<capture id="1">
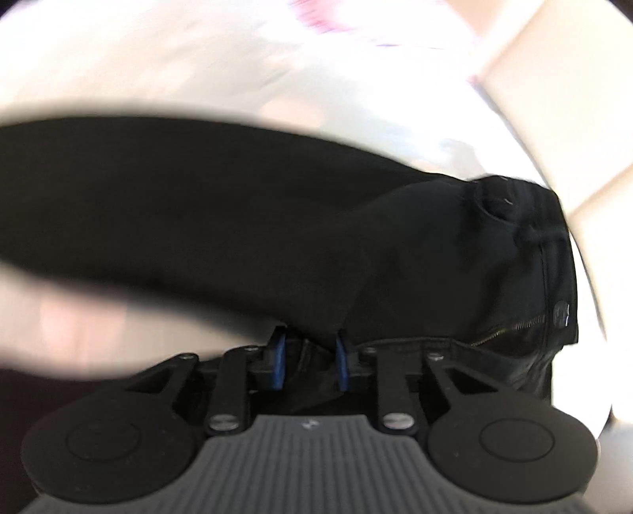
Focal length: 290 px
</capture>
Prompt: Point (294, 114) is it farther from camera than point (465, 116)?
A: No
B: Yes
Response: A

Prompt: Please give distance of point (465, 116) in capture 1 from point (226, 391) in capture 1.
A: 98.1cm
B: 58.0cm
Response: B

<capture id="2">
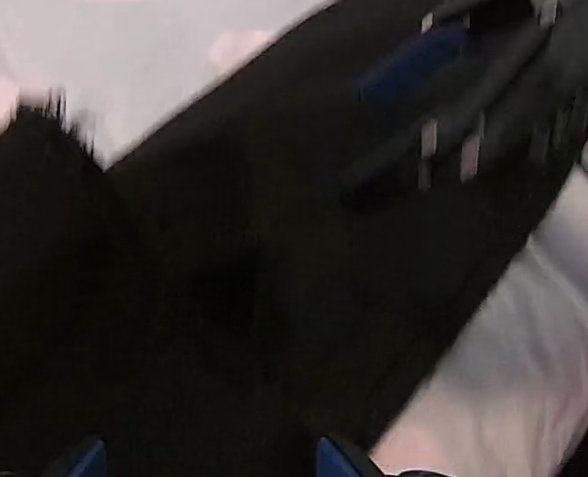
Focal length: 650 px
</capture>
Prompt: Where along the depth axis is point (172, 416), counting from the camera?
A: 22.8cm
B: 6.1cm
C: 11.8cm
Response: A

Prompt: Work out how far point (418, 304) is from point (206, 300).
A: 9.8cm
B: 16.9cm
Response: A

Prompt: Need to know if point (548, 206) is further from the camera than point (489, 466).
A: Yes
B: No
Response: A

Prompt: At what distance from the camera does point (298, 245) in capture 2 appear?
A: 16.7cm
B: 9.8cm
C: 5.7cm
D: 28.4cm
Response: D

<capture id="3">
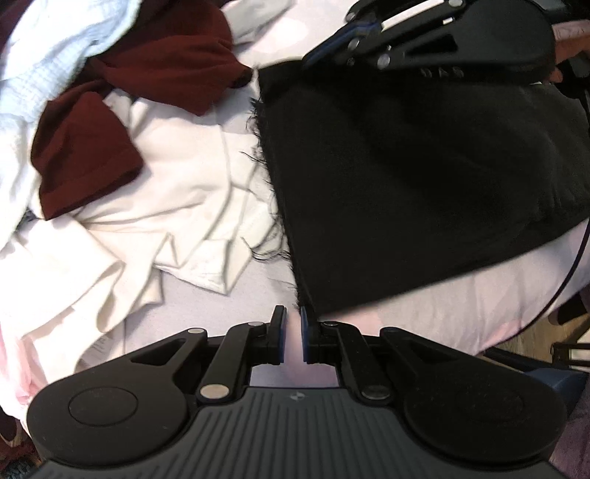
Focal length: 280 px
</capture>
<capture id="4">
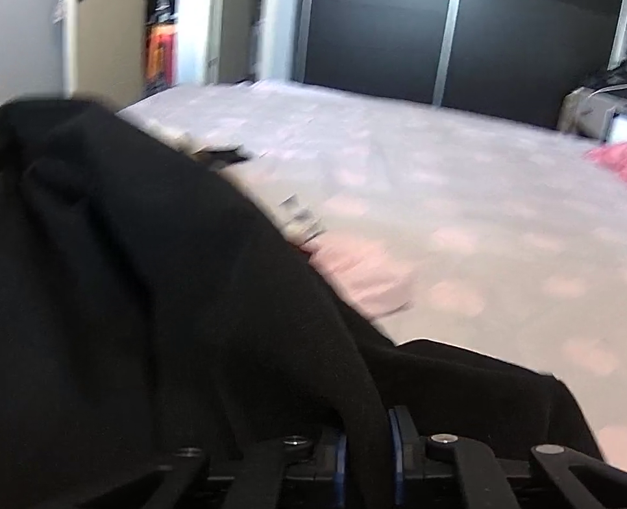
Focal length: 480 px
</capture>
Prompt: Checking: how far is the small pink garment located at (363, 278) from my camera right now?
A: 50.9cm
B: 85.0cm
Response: A

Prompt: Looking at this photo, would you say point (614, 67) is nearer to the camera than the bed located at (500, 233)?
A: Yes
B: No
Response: B

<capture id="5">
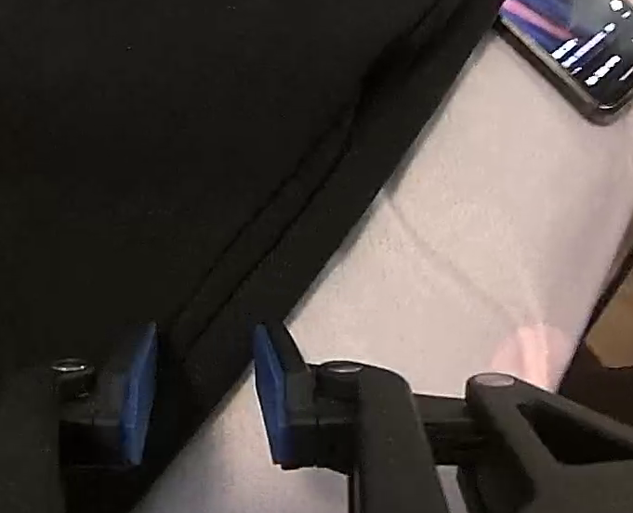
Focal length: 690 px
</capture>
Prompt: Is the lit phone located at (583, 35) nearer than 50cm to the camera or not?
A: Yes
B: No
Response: A

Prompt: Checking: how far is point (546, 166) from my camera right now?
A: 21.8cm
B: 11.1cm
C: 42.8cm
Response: A

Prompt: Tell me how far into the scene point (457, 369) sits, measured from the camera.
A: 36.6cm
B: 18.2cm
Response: B

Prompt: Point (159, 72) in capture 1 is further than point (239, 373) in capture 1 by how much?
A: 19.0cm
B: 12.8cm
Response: A

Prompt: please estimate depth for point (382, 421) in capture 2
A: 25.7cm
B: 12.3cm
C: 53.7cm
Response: A

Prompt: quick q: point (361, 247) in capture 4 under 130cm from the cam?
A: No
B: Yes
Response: B

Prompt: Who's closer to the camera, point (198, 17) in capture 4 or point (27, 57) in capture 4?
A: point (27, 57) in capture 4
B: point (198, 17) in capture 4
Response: A

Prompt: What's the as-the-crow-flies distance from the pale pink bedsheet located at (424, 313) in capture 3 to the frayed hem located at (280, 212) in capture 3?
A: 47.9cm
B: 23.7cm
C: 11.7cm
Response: C

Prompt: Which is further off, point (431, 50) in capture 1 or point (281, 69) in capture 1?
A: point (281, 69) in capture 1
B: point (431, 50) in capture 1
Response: B

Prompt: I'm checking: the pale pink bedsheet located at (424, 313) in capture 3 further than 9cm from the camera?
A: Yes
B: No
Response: A

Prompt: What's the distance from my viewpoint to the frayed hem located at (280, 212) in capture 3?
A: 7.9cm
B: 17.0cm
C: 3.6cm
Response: B

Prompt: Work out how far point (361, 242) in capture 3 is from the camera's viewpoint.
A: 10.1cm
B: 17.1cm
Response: B

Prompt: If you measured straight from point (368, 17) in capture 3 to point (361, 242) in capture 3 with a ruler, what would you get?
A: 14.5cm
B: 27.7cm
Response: A

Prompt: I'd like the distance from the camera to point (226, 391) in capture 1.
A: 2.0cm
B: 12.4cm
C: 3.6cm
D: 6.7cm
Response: D

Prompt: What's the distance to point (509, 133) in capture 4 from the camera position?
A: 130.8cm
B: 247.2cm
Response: A

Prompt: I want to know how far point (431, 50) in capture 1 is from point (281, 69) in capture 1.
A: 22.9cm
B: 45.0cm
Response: B

